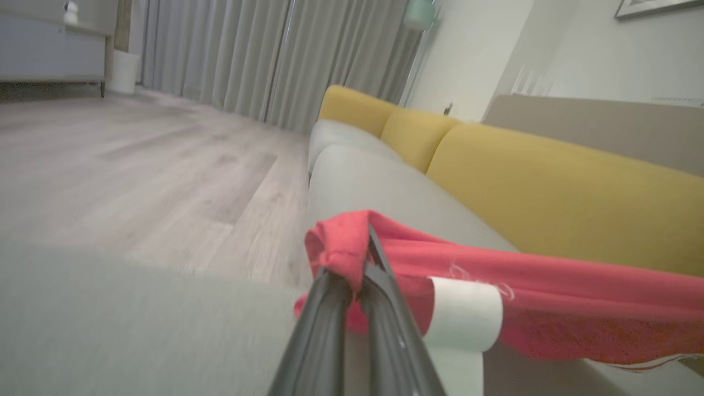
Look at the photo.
**distance camera pixel [132, 55]
A) 8.62 m B) 2.28 m C) 4.43 m D) 16.76 m**
B

**What's the depth to pixel [139, 169]?
A) 1.21 m B) 1.79 m C) 2.65 m**
A

**Is the gap between the camera and pixel [170, 359] smaller than 0.08 m?
A) Yes B) No**
B

**I want to know how far pixel [282, 237] is from the camera.
A) 2.22 m B) 0.51 m C) 1.07 m**
C

